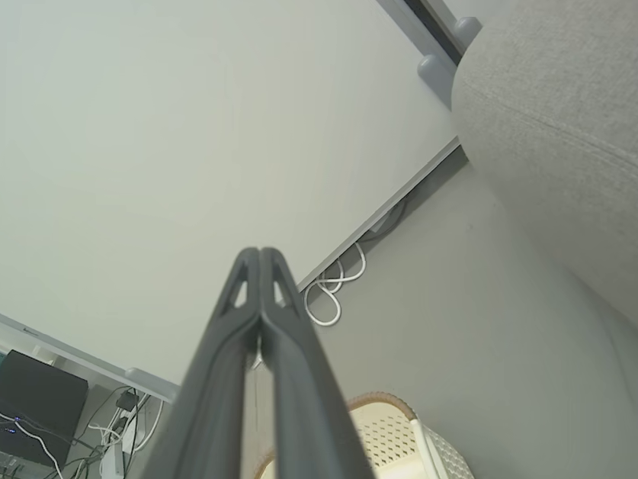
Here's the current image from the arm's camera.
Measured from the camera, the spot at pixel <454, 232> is 29.2 inches away.
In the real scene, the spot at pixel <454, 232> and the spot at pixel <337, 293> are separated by 11.4 inches, point to point.
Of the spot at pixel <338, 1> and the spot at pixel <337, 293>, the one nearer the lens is the spot at pixel <338, 1>.
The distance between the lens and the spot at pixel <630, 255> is 9.4 inches.
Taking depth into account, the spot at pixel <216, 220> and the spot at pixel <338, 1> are 17.1 inches apart.
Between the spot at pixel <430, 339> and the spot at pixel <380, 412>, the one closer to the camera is the spot at pixel <380, 412>.
